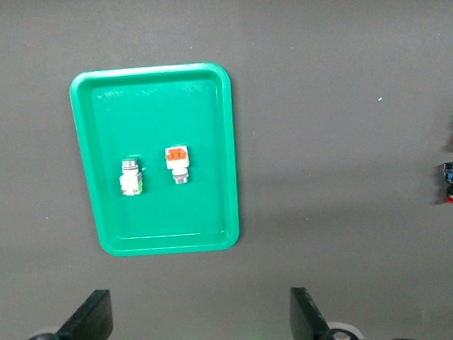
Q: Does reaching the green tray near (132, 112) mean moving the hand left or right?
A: Left
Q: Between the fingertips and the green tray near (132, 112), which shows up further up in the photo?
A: The green tray near (132, 112)
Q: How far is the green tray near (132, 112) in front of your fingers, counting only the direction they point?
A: 38 cm
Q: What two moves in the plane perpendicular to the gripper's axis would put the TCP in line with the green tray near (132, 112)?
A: 15 cm left, 17 cm up
